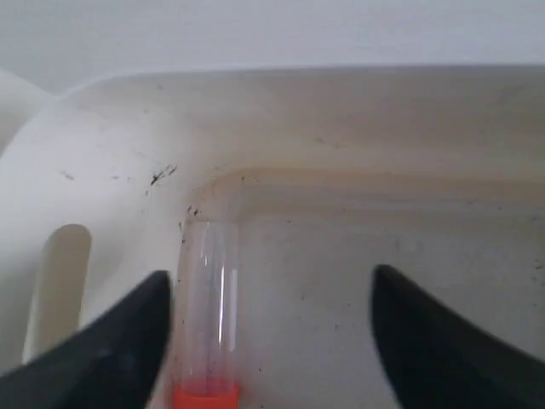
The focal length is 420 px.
**The surface at (433, 384) further away than the surface at (201, 328)?**
no

**From where this photo was taken, how far away is the orange-capped tube seen at (208, 308)? Use a full sentence.**
Seen from the camera, the orange-capped tube seen at (208, 308) lies at a depth of 246 mm.

**What is the depth separation between the surface at (452, 279) and the surface at (31, 46), the farther of the two? Use a full sentence.**
In this image, the surface at (31, 46) is behind the surface at (452, 279) by roughly 106 mm.

**What's the as-the-crow-flies distance from the orange-capped tube seen at (208, 308) to the surface at (433, 384)? Use a full sentence.**
The vector from the orange-capped tube seen at (208, 308) to the surface at (433, 384) has a length of 180 mm.

**From this vantage point, how far off is the surface at (64, 25)? Use a full sentence.**
The surface at (64, 25) sits 320 mm from the camera.

**The surface at (306, 208) or the surface at (52, 144): which one is farther away from the camera? Use a full sentence.**
Comparing how far the surface at (306, 208) and the surface at (52, 144) are from the camera, the farther is the surface at (306, 208).

**Could you tell me how far apart the surface at (64, 25) and the surface at (52, 144) really are? Use a full sentence.**
A string stretched from the surface at (64, 25) to the surface at (52, 144) would measure 222 mm.

**Measure how far the surface at (306, 208) and the surface at (31, 46) are from each other. Use a full sentence.**
In the real scene, the surface at (306, 208) and the surface at (31, 46) are separated by 250 mm, point to point.

